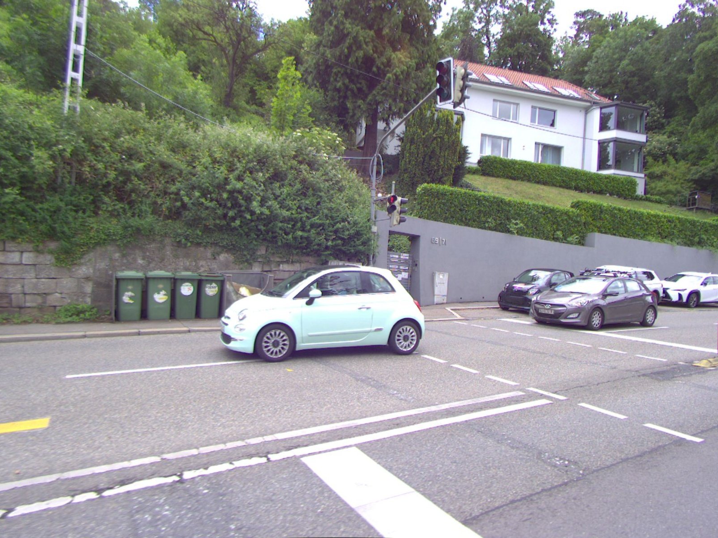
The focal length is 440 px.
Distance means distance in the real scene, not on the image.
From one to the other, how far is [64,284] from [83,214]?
5.09 feet

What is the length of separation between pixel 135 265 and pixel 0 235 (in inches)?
102

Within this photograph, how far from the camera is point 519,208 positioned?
20.3 metres

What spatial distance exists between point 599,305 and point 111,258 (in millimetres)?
12562

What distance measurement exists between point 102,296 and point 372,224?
26.5 feet

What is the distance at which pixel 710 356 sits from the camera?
319 inches

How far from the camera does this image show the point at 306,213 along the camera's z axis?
12.4 metres

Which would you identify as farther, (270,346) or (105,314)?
(105,314)

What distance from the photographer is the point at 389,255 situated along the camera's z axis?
54.5ft

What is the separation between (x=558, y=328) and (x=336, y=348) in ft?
21.7

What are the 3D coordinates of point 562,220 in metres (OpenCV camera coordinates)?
(9.73, -2.24, 21.66)

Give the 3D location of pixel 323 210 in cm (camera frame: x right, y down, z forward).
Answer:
(-102, -163, 1272)

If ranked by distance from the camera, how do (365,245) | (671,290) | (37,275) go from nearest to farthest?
(37,275), (365,245), (671,290)

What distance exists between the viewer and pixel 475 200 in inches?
751

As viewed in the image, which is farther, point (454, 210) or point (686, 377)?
point (454, 210)

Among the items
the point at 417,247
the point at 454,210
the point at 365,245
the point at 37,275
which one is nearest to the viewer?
the point at 37,275

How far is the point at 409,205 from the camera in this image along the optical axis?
2194 cm

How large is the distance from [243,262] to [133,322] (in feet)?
10.8

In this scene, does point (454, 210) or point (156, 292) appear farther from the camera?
point (454, 210)

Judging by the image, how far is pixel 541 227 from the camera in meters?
21.0

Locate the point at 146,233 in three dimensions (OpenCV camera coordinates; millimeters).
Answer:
(-5031, -815, 10252)

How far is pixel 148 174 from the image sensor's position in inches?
420

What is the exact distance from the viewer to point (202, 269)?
33.8 feet
